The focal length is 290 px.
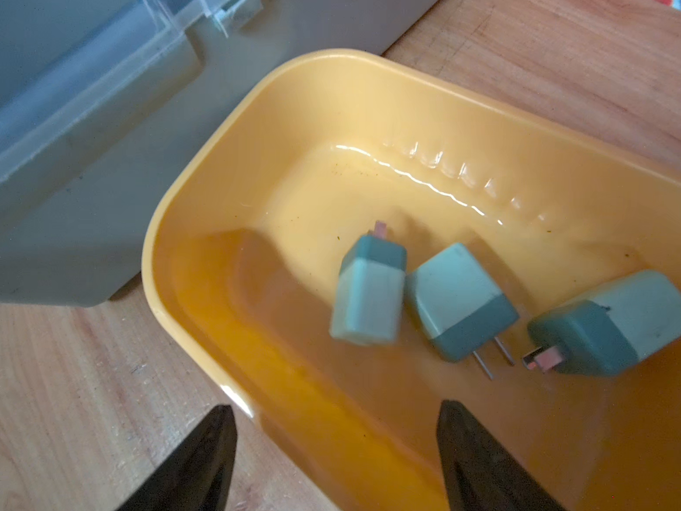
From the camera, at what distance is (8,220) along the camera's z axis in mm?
121

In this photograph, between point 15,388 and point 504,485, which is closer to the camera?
point 504,485

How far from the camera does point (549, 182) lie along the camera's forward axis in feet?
0.477

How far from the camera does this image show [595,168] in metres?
0.128

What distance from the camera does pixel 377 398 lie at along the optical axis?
0.538 ft

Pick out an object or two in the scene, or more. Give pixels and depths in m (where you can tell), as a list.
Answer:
- clear plastic lidded bin [39, 155]
- yellow plastic tub [289, 146]: 0.204 m

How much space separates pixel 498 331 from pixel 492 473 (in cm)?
8.3

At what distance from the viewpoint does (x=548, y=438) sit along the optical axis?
14.6 centimetres

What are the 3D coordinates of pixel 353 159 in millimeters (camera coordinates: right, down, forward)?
(9, -64, 209)

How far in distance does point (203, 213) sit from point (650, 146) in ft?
0.901

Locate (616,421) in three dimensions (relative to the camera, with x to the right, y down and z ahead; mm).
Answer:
(128, 72, 140)

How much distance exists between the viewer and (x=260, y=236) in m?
0.201

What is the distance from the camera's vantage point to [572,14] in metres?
0.226

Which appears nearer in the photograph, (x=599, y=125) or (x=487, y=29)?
(x=599, y=125)

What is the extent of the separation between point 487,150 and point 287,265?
0.132 meters

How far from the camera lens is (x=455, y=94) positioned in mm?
142

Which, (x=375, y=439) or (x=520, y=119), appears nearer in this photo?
(x=520, y=119)

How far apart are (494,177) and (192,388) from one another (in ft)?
0.704
